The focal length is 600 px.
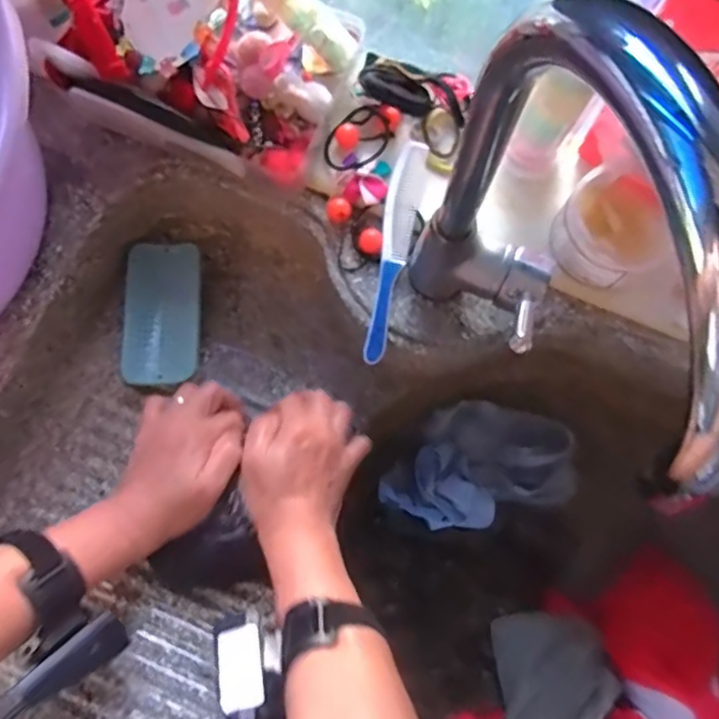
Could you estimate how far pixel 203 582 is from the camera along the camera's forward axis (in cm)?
49.8

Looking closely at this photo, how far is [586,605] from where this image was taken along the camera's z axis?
604 millimetres

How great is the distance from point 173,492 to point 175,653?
14.7 cm

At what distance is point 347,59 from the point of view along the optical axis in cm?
49.4

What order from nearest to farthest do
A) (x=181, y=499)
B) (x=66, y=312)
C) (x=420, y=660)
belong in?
(x=181, y=499) < (x=66, y=312) < (x=420, y=660)

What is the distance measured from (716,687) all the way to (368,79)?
2.122 ft

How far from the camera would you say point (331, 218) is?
1.666ft

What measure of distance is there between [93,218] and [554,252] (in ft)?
1.27

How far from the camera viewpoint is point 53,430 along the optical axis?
1.786ft

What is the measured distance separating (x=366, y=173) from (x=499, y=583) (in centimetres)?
41.5

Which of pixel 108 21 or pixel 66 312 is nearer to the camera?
pixel 108 21

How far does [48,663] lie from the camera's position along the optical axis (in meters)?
0.38

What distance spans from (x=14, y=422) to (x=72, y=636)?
213mm

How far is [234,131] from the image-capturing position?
18.49 inches

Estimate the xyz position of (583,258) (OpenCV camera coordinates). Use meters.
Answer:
(0.173, -0.079, 0.466)

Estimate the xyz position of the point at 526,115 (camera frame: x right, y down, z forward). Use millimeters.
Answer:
(128, -187, 461)

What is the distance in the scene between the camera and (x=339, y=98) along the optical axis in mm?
493

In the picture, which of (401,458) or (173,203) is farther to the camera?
(401,458)

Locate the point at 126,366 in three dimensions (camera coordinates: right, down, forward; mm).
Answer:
(-209, 6, 540)

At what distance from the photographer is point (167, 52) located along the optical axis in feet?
1.49

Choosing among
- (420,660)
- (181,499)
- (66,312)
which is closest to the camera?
(181,499)

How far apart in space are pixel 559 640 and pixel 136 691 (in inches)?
14.88

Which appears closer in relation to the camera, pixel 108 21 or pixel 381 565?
pixel 108 21
